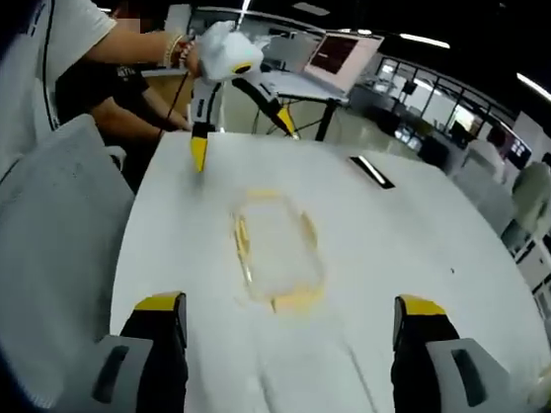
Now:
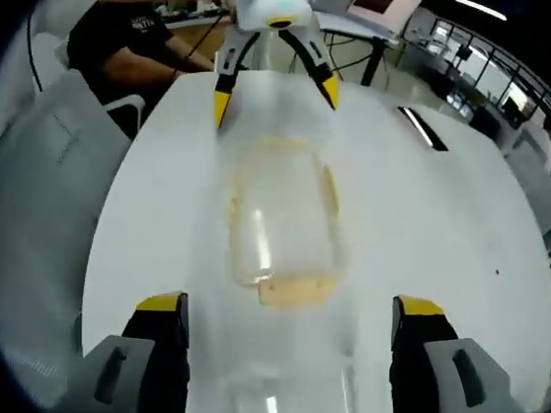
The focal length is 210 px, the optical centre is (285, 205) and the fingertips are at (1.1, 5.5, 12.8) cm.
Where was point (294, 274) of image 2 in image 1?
[290, 290]
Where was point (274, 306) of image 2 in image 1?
[278, 314]
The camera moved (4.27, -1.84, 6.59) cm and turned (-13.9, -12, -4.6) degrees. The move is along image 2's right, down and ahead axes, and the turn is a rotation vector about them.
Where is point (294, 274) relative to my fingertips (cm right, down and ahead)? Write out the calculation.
In image 1: (290, 290)
Lens distortion: too large to triangulate
Estimated depth: about 18.3 cm
Right of the camera: about 0.8 cm
Down from the camera: about 6.2 cm
Offset = (right, down, depth) - fingertips = (0.8, 6.2, 18.3) - (1.1, 5.5, 12.8) = (-0.3, 0.7, 5.5) cm
Between the fingers? no
